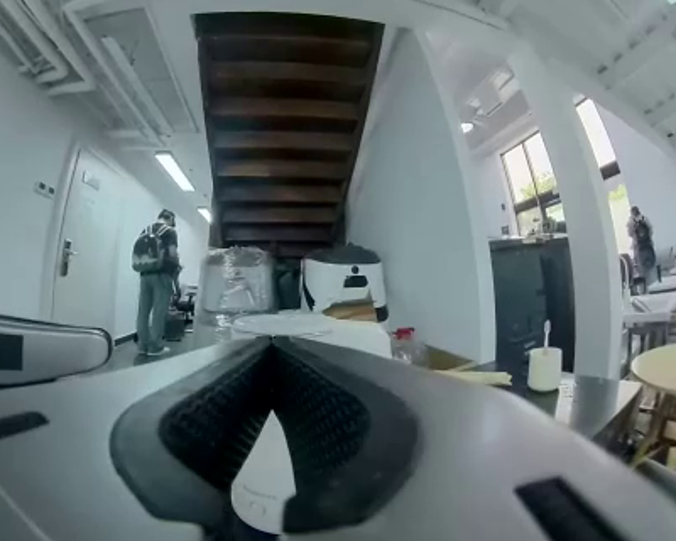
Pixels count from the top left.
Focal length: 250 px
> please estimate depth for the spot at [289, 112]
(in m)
Approx. 1.692 m
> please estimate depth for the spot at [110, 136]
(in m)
Approx. 1.765 m
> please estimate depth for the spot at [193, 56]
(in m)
Approx. 1.182 m
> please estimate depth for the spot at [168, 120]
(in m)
Approx. 1.946 m
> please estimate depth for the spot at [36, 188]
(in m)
Approx. 1.029 m
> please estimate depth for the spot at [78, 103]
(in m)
Approx. 1.242 m
